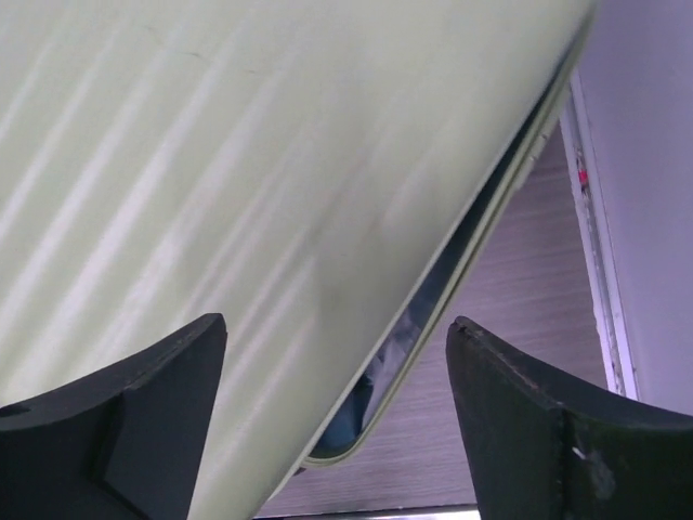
I'd like to know which is nearer the camera: the surface at [173, 432] or the surface at [265, 272].

The surface at [173, 432]

depth of the surface at [688, 275]
(Unit: centimetres) Roughly is fine.

Approximately 34 centimeters

Give me the depth of the surface at [316, 128]. (Unit: centimetres) Roughly is fine.

Approximately 23 centimeters

Work out how far the surface at [126, 294] is from the camera's viewpoint. (Unit: centimetres) Roughly is fine.

Approximately 24 centimeters

